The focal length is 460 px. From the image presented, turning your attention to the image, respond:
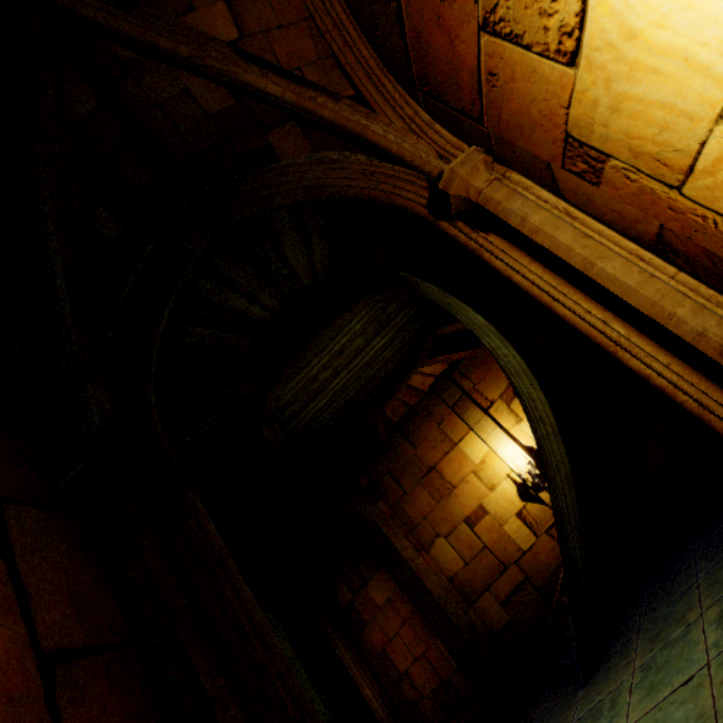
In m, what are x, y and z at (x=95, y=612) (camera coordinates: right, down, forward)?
(-1.24, 1.17, 2.36)

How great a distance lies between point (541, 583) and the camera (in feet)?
31.9

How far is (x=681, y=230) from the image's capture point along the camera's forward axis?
2.17 meters

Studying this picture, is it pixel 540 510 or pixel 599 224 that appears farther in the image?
pixel 540 510

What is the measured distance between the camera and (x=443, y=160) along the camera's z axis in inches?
130

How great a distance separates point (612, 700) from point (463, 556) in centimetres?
463

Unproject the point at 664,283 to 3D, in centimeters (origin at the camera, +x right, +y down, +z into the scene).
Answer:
(163, -42, 237)

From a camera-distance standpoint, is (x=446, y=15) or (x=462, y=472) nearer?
(x=446, y=15)

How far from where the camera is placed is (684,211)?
2.08 meters

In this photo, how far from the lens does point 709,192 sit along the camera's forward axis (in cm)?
191

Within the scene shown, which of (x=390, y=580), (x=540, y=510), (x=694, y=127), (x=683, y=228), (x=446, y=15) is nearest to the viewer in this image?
(x=694, y=127)

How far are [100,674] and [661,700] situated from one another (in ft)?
17.0

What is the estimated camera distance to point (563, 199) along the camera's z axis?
2.76 m

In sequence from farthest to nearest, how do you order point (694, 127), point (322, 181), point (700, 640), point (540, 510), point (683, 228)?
point (540, 510) → point (700, 640) → point (322, 181) → point (683, 228) → point (694, 127)

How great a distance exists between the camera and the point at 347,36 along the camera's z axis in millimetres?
3201

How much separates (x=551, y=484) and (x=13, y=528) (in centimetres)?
715

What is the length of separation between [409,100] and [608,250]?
1.84 metres

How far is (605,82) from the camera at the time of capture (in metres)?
1.93

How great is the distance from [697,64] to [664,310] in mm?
1176

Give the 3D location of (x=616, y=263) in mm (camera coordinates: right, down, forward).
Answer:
(1436, -554, 2482)

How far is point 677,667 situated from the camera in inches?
194

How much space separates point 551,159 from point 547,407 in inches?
215
